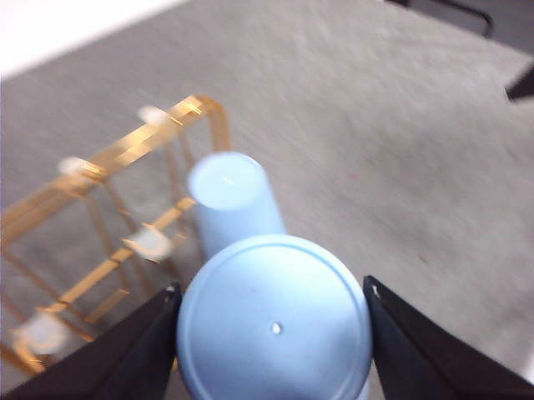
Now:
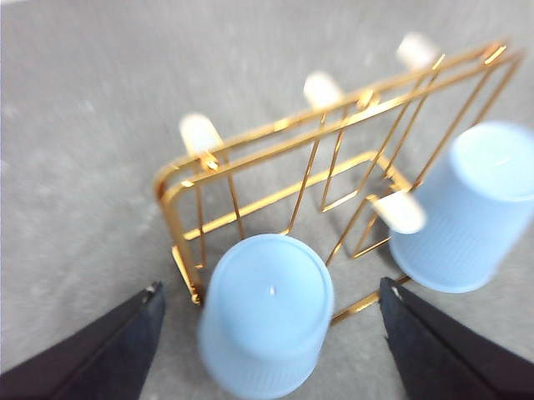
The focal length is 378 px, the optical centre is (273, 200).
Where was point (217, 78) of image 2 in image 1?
[33, 176]
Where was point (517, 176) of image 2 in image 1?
[237, 187]
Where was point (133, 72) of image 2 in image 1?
out of view
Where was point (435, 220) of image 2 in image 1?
[207, 238]
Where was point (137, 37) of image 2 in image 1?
out of view
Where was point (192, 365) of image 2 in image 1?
out of view
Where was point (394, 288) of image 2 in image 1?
on the gripper
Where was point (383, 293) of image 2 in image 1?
on the gripper
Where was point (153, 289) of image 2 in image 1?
on the gripper
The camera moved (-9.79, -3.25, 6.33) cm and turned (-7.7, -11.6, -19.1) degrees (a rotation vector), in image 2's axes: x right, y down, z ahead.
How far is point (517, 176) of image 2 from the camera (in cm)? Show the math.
In image 1: (237, 187)
Lens distortion: small
With the camera's turn undone = (237, 187) rotated by (7.7, 11.6, 19.1) degrees = (327, 138)
Parallax in x = 327 - 517 = -190 px
Pixels from centre = 327 - 273 = 54 px
Depth = (focal length · move right - pixels from centre · move ahead) / parallax = (378 · (-9.79) - 54 · 6.33) / (-190) = (-3700.62 - 341.82) / (-190) = -4042.44 / (-190) = 21.3 cm
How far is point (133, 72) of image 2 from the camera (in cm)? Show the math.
In image 1: out of view, so can't triangulate
Depth by eye ≈ 44.3 cm
